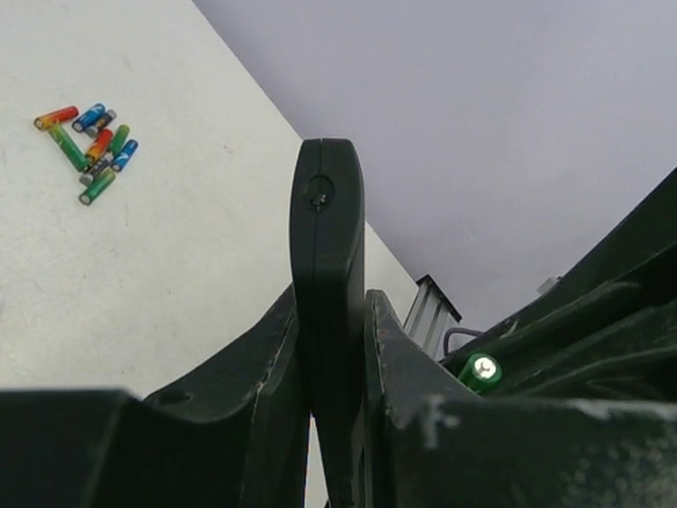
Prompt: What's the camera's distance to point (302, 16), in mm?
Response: Looks like 759 millimetres.

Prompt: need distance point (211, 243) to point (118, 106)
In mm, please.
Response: Best guess: 164 millimetres.

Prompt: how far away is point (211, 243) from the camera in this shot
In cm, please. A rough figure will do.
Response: Somewhere near 52 centimetres.

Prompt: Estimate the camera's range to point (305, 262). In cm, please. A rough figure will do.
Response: Somewhere near 9 centimetres.

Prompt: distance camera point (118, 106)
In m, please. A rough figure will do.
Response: Its depth is about 0.52 metres.

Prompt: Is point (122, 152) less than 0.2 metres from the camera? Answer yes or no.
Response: No

